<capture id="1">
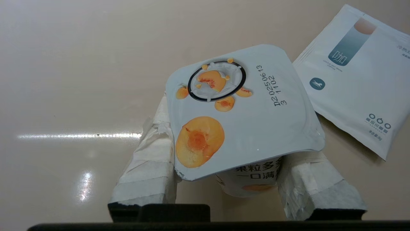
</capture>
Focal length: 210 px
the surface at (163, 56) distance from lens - 203 mm
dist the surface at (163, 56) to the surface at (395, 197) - 221 mm
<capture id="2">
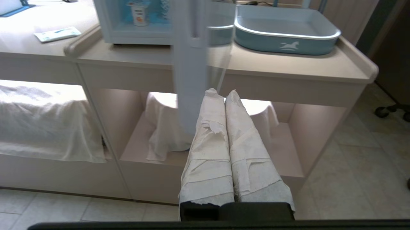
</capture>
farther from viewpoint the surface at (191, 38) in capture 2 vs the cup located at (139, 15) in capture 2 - the cup located at (139, 15) in capture 2
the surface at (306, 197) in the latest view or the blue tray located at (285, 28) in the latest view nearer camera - the blue tray located at (285, 28) in the latest view
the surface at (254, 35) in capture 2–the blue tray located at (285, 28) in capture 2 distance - 284 mm
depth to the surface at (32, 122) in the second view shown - 928 mm
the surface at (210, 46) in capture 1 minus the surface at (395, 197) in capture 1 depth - 55 mm
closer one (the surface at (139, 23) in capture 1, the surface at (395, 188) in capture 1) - the surface at (395, 188) in capture 1
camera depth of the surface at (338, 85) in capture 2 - 581 mm
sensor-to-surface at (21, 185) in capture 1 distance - 161 mm
